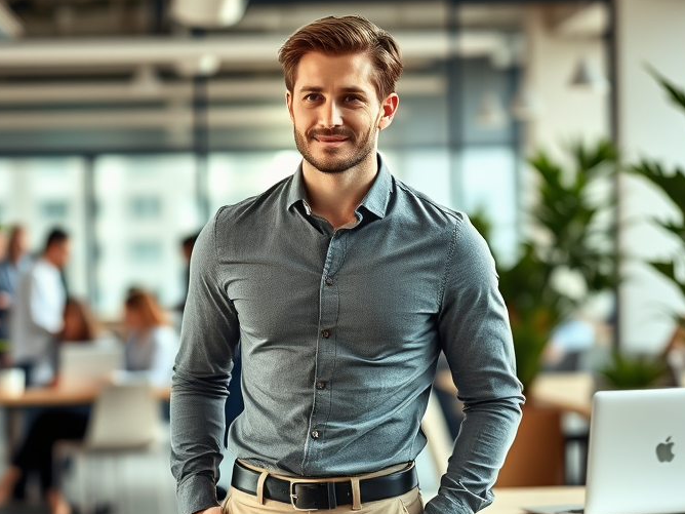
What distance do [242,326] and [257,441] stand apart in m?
0.20

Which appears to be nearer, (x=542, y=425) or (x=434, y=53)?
(x=542, y=425)

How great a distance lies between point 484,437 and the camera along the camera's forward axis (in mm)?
2223

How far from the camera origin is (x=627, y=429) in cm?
300

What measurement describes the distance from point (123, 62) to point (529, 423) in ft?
20.5

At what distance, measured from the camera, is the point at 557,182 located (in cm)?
938

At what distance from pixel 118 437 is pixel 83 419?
60 centimetres

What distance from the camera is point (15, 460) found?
795cm

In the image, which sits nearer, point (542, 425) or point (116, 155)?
point (542, 425)

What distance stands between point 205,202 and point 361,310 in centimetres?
1037

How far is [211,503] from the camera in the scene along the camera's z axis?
2.25 meters

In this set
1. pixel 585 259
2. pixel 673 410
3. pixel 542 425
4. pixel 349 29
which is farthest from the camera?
pixel 585 259

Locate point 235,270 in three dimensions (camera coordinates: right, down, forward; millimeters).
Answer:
(-180, 22, 2228)

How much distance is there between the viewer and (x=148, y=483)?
9.24 m

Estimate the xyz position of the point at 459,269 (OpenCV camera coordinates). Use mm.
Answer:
(193, 21, 2204)

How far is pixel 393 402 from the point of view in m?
2.18

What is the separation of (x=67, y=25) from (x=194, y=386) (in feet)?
34.0

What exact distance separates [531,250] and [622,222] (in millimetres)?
2683

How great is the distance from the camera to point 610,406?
298 cm

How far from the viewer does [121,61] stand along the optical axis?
35.4ft

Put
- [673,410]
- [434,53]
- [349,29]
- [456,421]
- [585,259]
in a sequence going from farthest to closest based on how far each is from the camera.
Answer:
1. [434,53]
2. [585,259]
3. [456,421]
4. [673,410]
5. [349,29]

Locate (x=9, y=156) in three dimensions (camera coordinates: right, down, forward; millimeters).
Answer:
(-3083, -933, 12246)
